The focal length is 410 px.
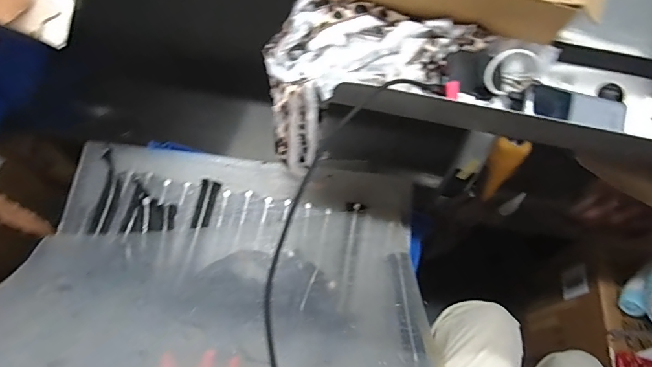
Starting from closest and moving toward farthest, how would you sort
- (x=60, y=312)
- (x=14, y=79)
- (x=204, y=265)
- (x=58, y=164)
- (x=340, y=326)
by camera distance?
(x=60, y=312)
(x=340, y=326)
(x=204, y=265)
(x=14, y=79)
(x=58, y=164)

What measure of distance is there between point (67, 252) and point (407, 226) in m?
0.589

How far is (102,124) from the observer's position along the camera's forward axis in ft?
3.671

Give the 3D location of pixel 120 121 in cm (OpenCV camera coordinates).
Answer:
(-56.5, -16.8, 113.3)

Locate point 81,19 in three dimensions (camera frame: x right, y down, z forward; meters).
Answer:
(-0.578, -0.384, 0.991)

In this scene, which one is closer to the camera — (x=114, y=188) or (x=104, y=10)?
(x=114, y=188)

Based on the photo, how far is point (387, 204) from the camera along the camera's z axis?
76.4 cm

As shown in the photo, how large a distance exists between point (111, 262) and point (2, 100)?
0.622 m

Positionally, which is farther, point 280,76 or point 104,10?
point 104,10

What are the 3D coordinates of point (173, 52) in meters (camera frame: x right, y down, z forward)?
(-0.398, -0.338, 1.087)

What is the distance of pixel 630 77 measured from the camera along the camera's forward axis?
56.4 centimetres

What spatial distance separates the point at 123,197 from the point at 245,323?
35.6 centimetres

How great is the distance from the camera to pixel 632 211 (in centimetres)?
97.6

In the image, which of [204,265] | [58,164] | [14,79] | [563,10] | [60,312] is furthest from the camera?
[58,164]

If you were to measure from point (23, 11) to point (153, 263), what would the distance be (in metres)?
0.411

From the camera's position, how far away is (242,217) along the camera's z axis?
2.402 feet

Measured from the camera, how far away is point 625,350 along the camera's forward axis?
71.7 cm

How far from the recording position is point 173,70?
1100mm

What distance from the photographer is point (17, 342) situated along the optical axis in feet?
1.414

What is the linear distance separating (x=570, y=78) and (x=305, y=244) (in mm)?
475

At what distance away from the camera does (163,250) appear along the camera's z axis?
2.292ft

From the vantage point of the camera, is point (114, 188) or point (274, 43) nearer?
point (274, 43)

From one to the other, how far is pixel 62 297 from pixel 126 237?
0.171 meters
